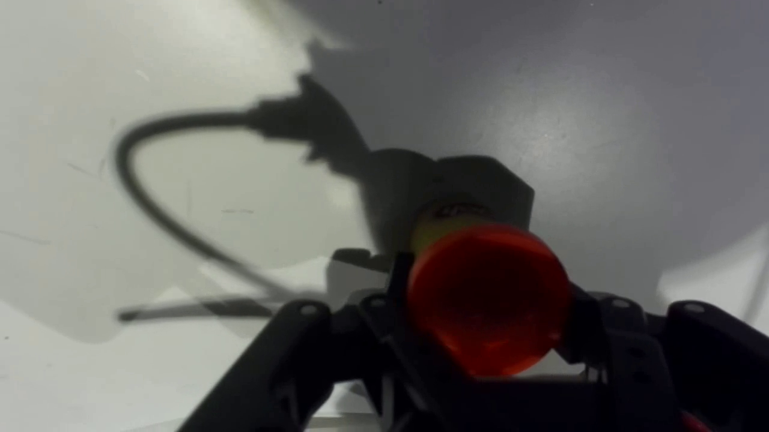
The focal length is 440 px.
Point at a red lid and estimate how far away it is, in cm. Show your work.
Location: (489, 296)
Edges: (435, 243), (550, 348)
Size in pixels = √((550 − 435)² + (348 − 243)²) = 156 px
True size ≈ 4.9 cm
Depth = focal length × true size / size in pixels = 440 × 4.9 / 156 = 13.8 cm
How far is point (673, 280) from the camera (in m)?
0.199
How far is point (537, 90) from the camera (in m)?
0.164
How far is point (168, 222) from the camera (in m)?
0.175
